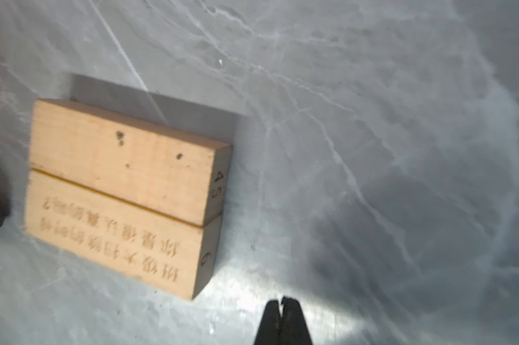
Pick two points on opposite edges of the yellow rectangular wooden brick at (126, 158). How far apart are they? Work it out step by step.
Physical size: about 7.6 cm
Edges: (32, 131), (225, 188)
Size in the image = sqrt((225 - 32)^2 + (188 - 131)^2) = 201 px
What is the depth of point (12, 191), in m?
0.15
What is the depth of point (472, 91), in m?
0.10
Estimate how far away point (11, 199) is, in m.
0.15
